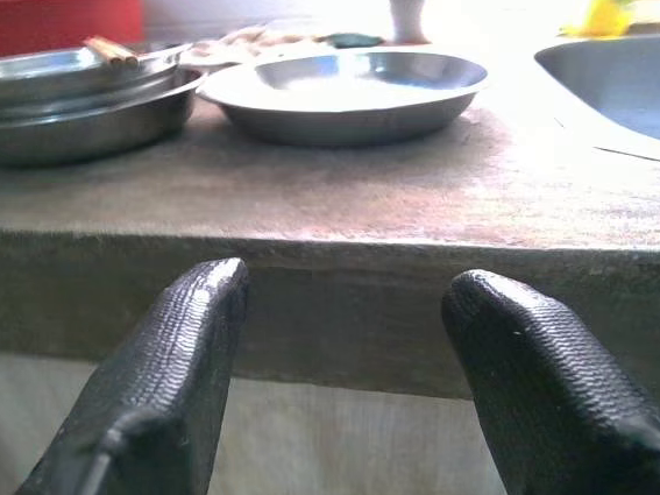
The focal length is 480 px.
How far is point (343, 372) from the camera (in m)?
0.211
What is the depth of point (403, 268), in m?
0.176
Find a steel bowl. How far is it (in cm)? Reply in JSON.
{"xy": [310, 92], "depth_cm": 36.5}
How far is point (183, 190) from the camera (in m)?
0.230
